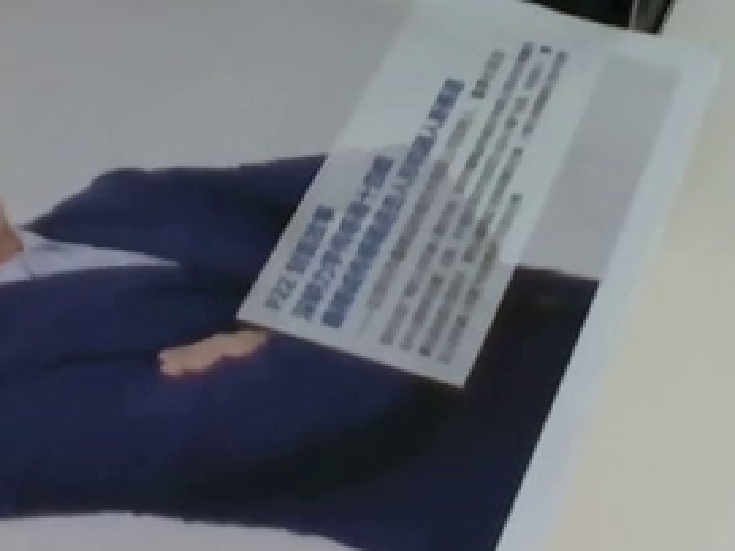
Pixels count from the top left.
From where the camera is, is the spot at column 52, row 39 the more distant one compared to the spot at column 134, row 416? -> Yes
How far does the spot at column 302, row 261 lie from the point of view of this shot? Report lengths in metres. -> 0.368 meters
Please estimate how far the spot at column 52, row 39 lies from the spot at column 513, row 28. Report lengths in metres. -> 0.114 meters
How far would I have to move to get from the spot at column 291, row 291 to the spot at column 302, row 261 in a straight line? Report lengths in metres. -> 0.009 meters
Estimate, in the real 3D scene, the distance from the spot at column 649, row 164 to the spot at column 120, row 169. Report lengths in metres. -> 0.124 meters
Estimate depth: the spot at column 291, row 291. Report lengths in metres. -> 0.362 meters
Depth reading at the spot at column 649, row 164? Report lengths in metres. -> 0.388 meters
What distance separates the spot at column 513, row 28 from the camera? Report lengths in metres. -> 0.415 meters
